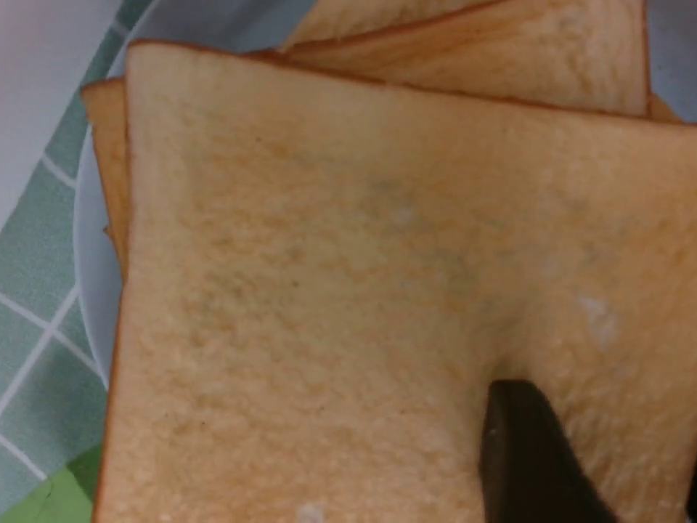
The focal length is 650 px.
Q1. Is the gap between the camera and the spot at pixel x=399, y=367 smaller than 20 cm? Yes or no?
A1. Yes

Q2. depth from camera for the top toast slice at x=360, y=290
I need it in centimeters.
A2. 9.7 cm

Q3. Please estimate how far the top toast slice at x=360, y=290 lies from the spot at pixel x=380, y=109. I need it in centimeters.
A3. 2.6 cm

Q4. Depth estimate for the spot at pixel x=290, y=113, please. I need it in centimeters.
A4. 9.4 cm

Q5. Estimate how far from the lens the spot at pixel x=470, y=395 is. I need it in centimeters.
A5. 9.9 cm

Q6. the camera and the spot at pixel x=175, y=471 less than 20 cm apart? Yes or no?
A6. Yes

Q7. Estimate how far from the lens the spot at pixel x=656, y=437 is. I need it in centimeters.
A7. 10.0 cm

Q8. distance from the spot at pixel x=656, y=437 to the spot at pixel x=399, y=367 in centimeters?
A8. 4.1 cm

